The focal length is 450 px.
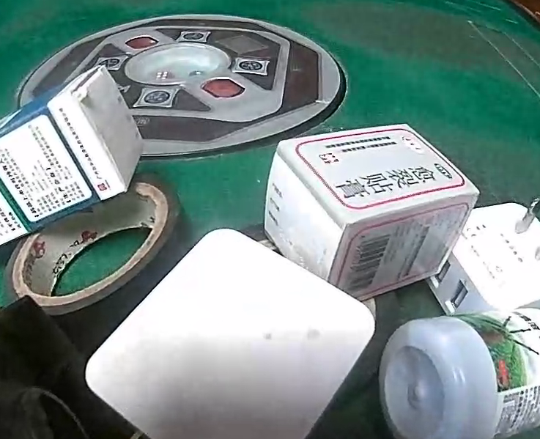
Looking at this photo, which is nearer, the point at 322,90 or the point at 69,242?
the point at 69,242

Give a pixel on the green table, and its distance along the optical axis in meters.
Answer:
(413, 43), 0.324 meters

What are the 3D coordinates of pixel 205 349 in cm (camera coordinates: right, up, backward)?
(-1.2, -2.5, -8.4)

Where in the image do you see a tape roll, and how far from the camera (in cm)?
(90, 257), 14.8 cm

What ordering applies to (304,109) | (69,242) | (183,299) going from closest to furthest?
(183,299), (69,242), (304,109)

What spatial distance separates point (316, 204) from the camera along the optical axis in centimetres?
10.7

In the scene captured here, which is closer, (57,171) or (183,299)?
(183,299)

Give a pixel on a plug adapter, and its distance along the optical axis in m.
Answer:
(508, 263), 0.129 m

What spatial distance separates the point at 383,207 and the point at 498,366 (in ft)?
0.151

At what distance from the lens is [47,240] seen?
135 mm

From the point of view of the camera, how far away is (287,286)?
0.095 metres

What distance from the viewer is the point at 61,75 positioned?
25.0 centimetres

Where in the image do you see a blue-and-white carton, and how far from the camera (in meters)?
(31, 176), 0.120 meters

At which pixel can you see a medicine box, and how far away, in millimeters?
[368,206], 103 millimeters

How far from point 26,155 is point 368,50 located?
0.248 metres

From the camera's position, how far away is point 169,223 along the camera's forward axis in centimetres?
11.9

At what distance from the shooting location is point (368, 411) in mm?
117

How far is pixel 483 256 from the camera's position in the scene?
0.425ft

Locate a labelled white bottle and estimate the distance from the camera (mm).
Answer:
(493,380), 90 mm

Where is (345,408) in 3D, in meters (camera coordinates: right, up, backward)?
(0.022, -0.052, -0.117)

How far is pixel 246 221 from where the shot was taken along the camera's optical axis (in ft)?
0.543

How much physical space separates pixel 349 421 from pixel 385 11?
1.229 ft

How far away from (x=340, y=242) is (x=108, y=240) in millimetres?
89
